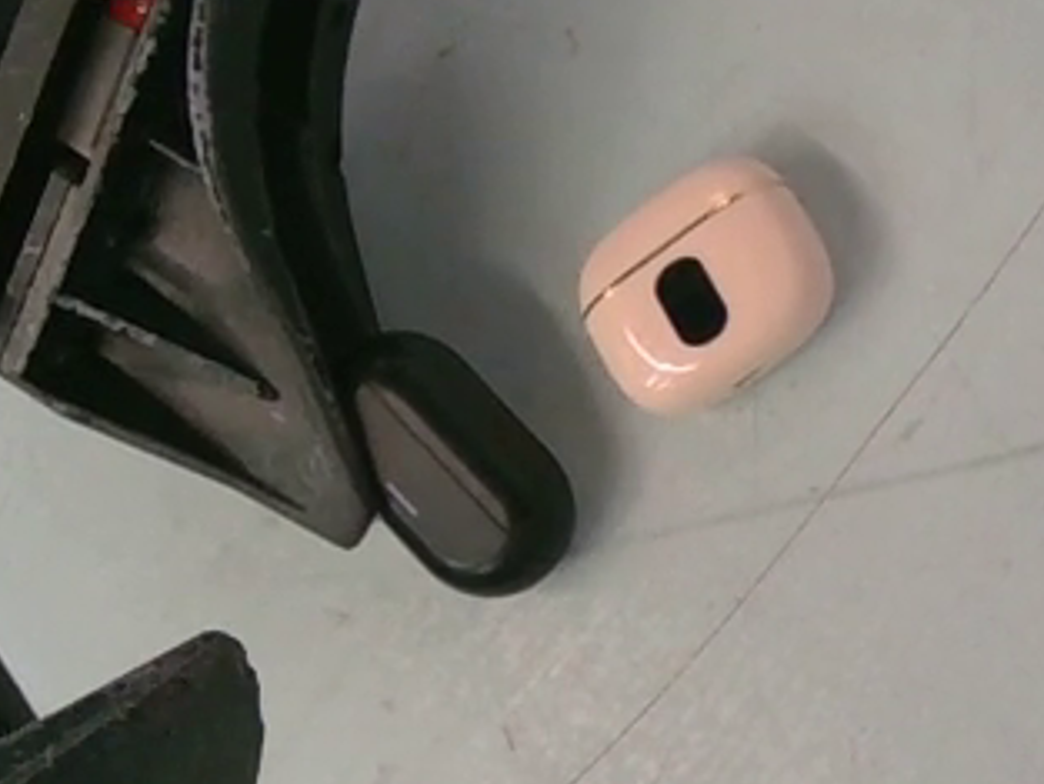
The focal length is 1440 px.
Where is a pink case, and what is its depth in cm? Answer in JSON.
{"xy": [715, 278], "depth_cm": 29.3}
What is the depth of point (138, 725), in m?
0.118
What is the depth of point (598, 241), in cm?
33.5
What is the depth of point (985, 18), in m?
0.296
